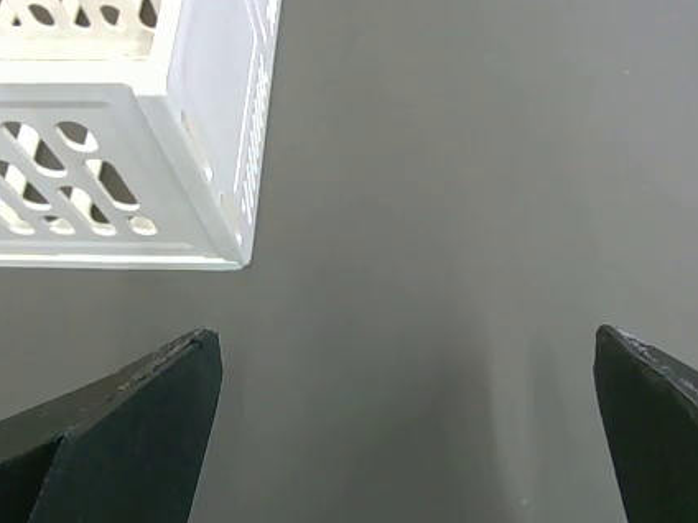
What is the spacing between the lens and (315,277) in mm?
207

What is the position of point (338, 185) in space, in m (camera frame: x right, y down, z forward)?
(-0.003, -0.026, 0.222)

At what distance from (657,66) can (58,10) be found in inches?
9.12

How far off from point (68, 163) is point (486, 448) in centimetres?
13.4

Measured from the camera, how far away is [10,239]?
0.202 meters

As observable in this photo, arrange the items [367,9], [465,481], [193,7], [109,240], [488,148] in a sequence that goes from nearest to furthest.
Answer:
[193,7] < [465,481] < [109,240] < [488,148] < [367,9]

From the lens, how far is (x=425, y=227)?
213 millimetres

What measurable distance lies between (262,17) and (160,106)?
0.101 m

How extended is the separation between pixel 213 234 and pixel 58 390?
2.56 inches

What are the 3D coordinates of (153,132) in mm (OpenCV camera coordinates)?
(-43, -29, 146)

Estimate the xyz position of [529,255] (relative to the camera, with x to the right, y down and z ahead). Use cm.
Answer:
(5.9, -0.2, 20.6)

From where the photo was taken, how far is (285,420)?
0.188m

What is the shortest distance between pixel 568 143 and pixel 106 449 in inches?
7.26

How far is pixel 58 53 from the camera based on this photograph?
25.3cm

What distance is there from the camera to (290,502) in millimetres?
178

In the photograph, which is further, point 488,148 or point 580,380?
point 488,148

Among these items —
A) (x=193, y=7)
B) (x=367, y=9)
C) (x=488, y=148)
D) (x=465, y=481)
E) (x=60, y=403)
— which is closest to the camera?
(x=60, y=403)

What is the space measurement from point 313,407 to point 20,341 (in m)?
0.092

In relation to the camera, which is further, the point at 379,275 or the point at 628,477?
the point at 379,275

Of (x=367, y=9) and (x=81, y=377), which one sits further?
(x=367, y=9)

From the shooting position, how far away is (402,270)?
0.207m

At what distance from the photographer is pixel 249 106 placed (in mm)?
206

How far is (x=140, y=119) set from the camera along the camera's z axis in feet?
0.465
